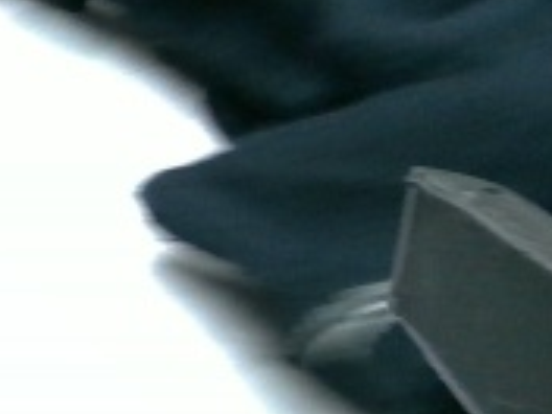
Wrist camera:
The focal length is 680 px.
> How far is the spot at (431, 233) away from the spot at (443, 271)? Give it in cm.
0.7
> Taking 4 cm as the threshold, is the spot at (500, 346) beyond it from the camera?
yes
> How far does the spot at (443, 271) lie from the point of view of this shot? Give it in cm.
10.9
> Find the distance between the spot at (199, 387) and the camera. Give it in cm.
16.0
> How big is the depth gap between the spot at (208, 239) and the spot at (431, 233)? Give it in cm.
7.0
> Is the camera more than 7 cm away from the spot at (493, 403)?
yes
